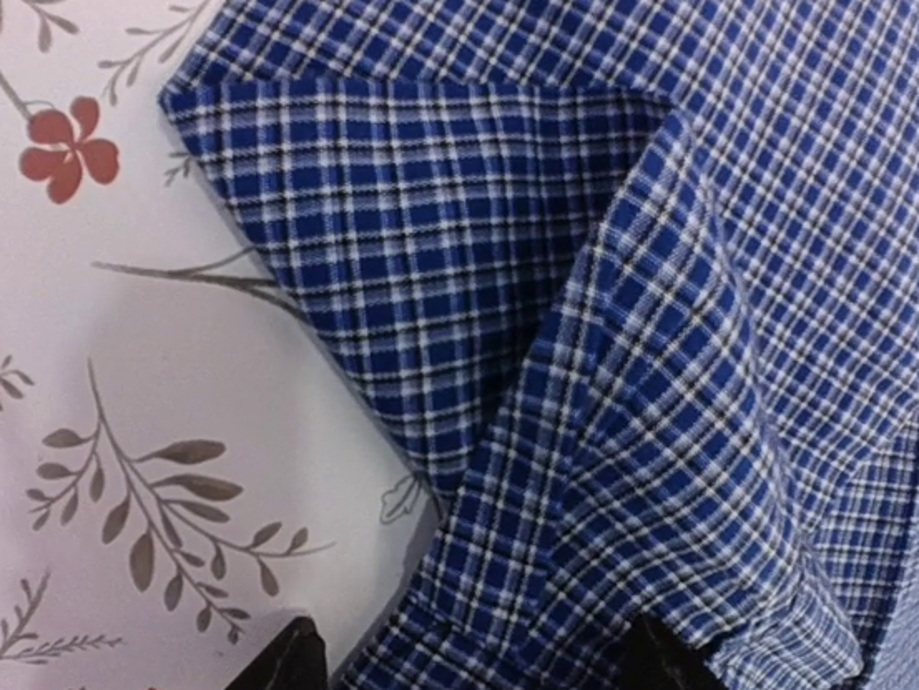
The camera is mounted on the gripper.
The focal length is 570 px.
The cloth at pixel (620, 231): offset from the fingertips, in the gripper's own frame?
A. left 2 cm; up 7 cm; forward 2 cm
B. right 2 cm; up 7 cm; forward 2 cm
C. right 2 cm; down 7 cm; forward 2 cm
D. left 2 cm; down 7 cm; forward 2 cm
B

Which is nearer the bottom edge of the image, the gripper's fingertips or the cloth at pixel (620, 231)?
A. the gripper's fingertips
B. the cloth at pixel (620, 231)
A

